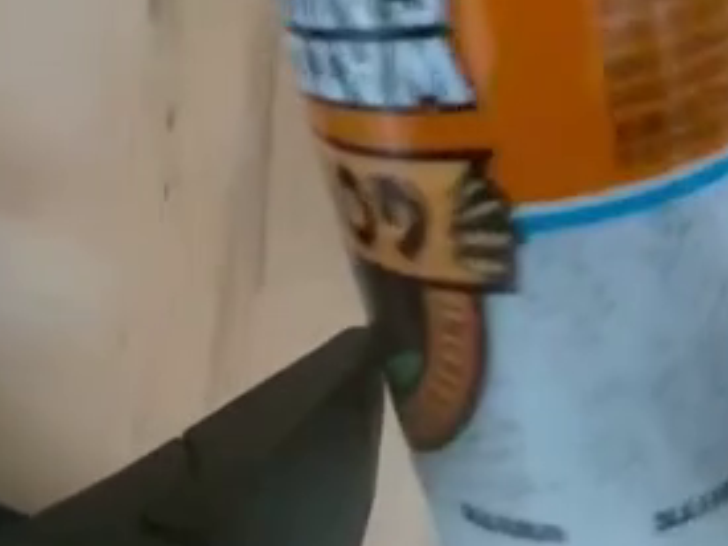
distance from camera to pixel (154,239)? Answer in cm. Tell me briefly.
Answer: Measured from the camera, pixel (154,239) is 15.6 centimeters away.
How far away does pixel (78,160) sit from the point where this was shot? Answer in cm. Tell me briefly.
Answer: Measured from the camera, pixel (78,160) is 15.3 centimeters away.
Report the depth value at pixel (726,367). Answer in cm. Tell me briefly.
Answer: Along the camera's viewing axis, pixel (726,367) is 8.1 centimeters out.
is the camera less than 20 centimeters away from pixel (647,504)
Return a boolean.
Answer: true
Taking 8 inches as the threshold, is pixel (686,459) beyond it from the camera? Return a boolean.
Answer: false
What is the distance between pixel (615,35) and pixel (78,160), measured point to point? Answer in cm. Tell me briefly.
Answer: The real-world distance between pixel (615,35) and pixel (78,160) is approximately 11.1 centimeters.
